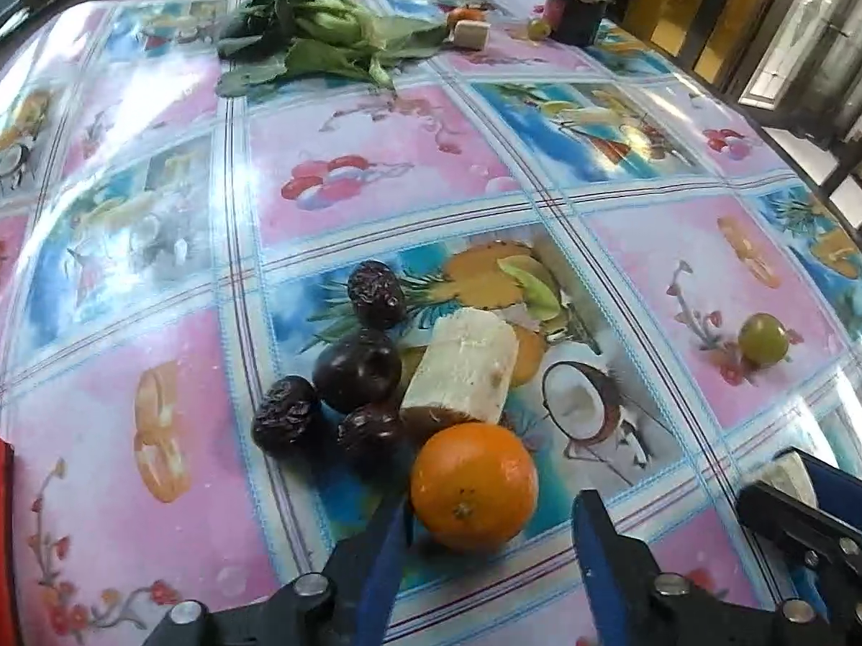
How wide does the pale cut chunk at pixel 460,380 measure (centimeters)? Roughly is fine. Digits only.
3
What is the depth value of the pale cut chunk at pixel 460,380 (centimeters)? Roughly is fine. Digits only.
13
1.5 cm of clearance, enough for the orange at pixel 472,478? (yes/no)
No.
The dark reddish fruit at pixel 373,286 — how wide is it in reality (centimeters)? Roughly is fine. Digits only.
2
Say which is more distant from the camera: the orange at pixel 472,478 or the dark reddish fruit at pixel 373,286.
dark reddish fruit
